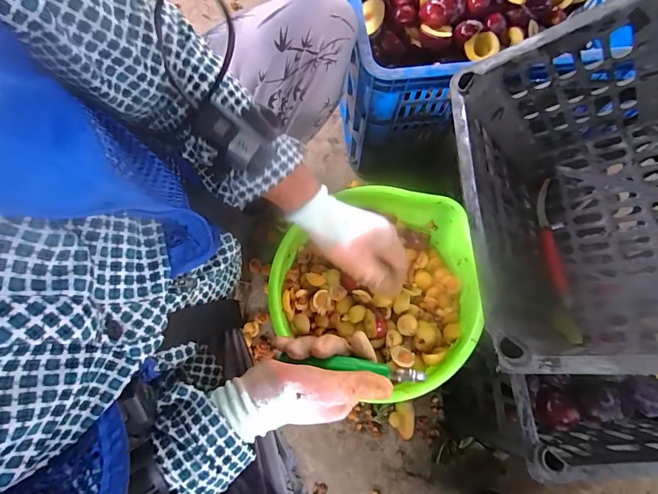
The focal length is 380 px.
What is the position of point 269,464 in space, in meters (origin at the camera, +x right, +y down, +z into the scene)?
(-0.053, 0.195, 0.339)

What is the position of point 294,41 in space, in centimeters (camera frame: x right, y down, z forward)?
(-4.1, -24.5, 45.0)

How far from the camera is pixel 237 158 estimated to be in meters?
0.323

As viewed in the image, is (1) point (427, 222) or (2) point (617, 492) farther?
(2) point (617, 492)

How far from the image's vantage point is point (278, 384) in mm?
323

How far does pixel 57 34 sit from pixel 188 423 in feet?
0.930

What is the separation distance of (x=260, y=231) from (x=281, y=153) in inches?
15.40

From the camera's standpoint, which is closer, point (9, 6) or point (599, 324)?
point (9, 6)

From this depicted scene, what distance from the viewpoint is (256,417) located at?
1.040ft

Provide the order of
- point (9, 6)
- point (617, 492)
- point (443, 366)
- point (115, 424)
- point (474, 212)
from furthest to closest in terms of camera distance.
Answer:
point (617, 492), point (443, 366), point (474, 212), point (115, 424), point (9, 6)

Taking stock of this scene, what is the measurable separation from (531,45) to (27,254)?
18.70 inches

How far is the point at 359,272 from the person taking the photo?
0.395 m

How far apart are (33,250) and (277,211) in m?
0.532

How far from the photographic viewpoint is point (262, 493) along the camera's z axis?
32.3 centimetres

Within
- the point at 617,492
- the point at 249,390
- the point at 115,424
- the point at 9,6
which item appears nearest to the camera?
the point at 9,6

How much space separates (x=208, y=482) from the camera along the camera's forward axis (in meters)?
0.298

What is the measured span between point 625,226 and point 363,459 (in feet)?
1.803

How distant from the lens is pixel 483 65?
1.391ft

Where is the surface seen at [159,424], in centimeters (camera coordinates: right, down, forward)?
(-13.9, 14.5, 30.9)

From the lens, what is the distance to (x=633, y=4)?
34.5 cm

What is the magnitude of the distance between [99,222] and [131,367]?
111 mm

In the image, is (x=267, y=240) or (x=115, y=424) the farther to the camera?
(x=267, y=240)

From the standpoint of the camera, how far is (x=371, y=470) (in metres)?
0.652
